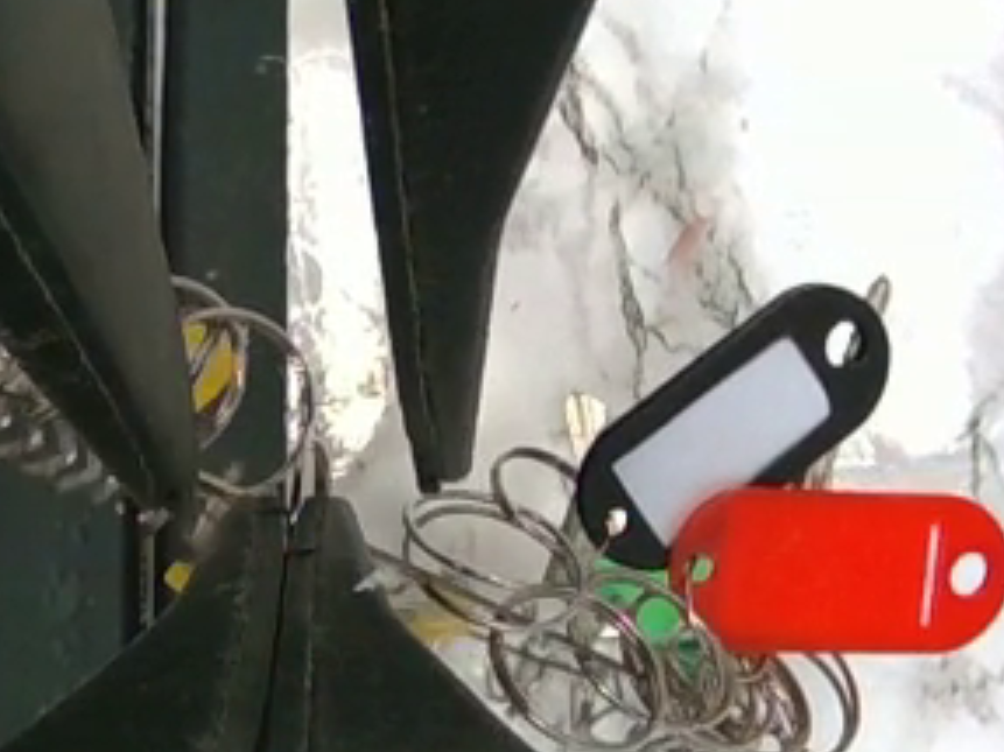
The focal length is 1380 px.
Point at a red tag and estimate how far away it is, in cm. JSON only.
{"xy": [781, 568], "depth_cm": 18.3}
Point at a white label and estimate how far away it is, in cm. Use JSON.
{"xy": [711, 449], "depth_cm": 18.7}
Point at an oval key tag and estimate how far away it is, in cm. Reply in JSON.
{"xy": [767, 403], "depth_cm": 18.6}
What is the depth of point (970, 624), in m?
0.19
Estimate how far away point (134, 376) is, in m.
0.11
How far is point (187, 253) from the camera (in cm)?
33.0
